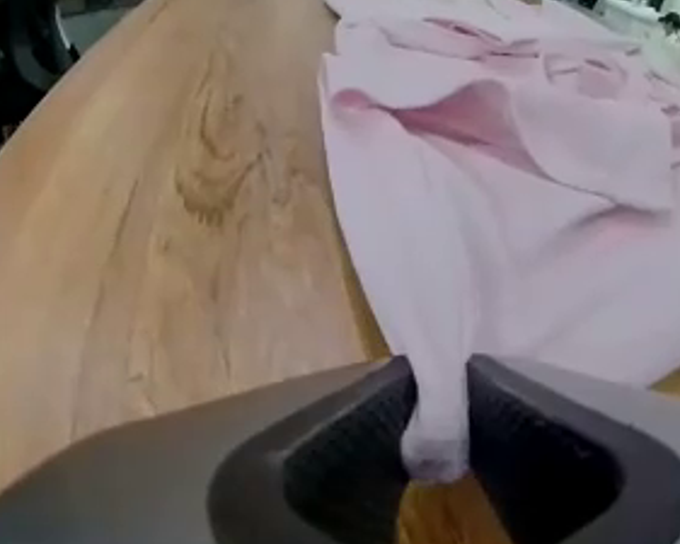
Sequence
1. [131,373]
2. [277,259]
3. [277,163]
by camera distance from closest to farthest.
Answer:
1. [131,373]
2. [277,259]
3. [277,163]

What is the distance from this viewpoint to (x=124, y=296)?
15.4 centimetres

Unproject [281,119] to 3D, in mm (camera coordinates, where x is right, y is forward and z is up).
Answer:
(-42, 236, 100)

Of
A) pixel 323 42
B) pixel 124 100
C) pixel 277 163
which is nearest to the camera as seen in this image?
pixel 277 163

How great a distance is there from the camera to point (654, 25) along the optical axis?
93.77 inches

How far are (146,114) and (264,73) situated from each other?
0.101 m

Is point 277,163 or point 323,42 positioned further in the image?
point 323,42

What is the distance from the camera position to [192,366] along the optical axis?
0.452ft

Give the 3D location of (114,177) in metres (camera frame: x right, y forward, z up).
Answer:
(-0.131, 0.199, 0.047)

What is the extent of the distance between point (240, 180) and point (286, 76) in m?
0.136

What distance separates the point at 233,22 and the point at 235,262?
0.352 metres

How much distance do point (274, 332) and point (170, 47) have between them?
33.1 cm

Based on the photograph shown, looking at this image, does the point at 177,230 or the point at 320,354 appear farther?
the point at 177,230

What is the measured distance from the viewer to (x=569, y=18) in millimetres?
424

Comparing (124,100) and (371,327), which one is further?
(124,100)

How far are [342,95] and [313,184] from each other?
6.6 cm

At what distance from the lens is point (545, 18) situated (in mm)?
431

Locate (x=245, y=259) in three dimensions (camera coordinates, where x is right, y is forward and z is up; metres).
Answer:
(-0.042, 0.166, 0.005)

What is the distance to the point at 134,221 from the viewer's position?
17.9cm

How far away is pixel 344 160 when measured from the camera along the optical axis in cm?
17.9

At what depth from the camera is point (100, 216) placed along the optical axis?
0.181 meters

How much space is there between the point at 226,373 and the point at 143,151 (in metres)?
0.154

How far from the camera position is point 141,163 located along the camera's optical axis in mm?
206
